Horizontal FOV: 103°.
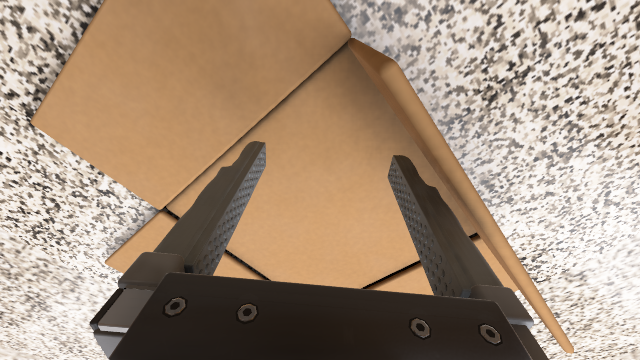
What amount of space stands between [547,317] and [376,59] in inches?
6.52

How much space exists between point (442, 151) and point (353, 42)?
0.089 m

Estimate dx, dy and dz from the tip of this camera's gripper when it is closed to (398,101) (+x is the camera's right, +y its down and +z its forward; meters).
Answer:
(0.019, -0.011, -0.088)

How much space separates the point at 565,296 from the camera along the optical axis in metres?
0.320

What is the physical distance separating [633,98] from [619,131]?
0.087ft

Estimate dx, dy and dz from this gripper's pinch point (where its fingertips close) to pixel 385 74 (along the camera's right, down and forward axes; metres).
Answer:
(0.014, -0.018, -0.093)

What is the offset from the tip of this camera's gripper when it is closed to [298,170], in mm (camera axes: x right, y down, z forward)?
(-24, 5, 50)

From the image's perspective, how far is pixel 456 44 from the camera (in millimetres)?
173

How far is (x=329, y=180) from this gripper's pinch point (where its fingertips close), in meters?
0.057

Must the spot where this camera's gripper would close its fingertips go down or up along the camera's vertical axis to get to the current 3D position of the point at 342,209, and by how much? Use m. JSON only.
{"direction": "down", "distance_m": 0.041}

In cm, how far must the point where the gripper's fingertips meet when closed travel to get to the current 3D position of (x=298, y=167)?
5.4

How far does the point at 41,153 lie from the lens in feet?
0.713

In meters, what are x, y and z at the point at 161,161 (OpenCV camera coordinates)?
(-0.128, -0.015, 0.207)

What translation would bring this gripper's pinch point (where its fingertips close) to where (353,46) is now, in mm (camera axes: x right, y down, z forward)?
(12, -58, -31)

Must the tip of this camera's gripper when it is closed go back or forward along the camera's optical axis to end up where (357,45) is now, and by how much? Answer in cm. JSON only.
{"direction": "back", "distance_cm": 4.1}

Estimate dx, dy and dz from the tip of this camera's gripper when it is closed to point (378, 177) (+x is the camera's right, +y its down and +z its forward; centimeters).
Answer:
(4.5, 1.1, 5.4)

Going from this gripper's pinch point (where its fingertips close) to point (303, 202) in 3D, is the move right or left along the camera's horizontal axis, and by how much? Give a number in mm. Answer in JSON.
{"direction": "left", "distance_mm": 21}

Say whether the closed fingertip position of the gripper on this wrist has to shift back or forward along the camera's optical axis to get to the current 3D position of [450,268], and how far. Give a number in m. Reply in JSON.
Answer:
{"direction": "back", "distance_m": 0.082}

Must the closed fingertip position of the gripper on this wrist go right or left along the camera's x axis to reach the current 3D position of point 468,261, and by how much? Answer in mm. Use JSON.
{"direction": "right", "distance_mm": 45}

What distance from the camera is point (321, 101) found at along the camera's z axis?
0.187 m
